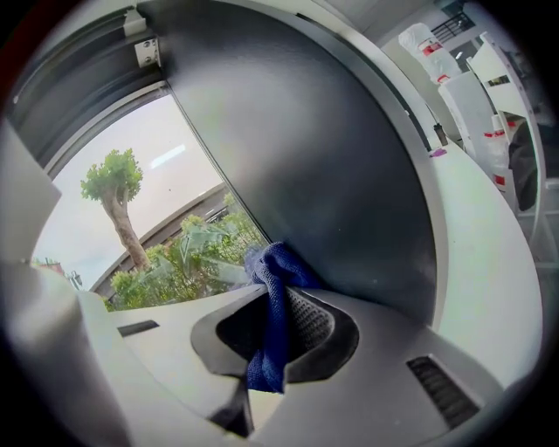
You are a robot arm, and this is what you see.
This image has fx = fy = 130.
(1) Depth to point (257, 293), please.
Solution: Approx. 8.5 cm
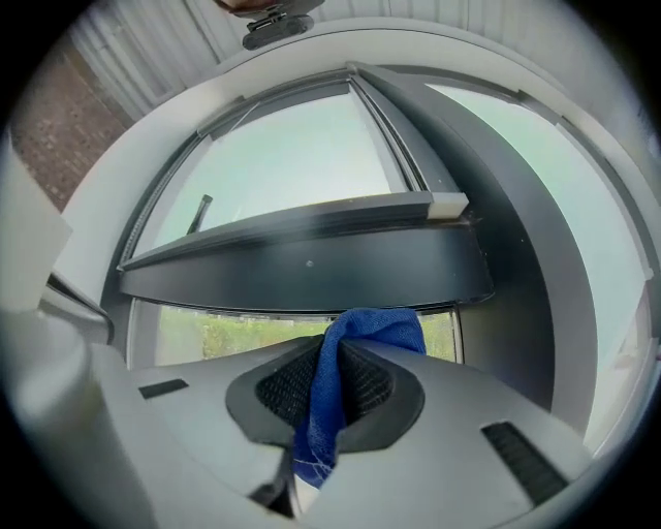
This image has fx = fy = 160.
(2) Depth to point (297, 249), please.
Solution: Approx. 13.7 cm
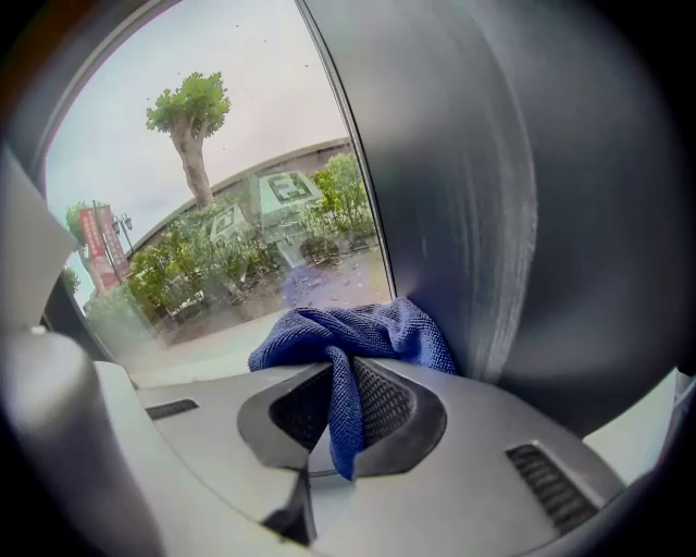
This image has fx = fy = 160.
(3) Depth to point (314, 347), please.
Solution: Approx. 9.4 cm
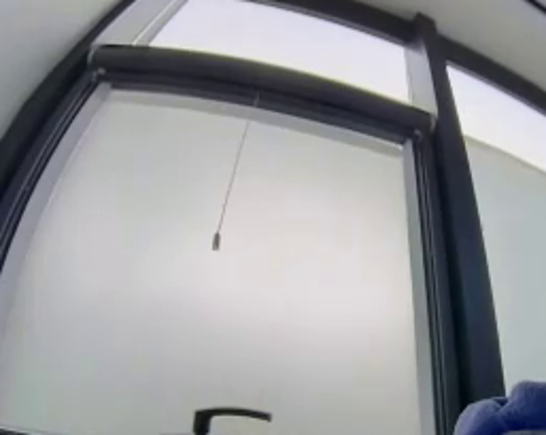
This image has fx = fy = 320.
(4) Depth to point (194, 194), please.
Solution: Approx. 69.5 cm
